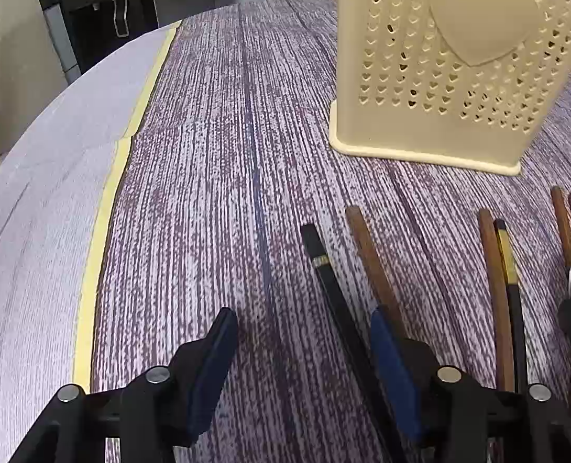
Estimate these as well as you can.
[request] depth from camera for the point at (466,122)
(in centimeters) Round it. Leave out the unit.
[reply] 15
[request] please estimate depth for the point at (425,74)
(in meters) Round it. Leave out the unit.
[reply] 0.13
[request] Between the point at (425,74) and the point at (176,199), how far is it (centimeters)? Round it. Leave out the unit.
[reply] 15
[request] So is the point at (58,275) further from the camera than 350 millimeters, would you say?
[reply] no
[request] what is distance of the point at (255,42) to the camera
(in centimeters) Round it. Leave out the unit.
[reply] 30
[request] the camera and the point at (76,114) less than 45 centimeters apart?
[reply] yes
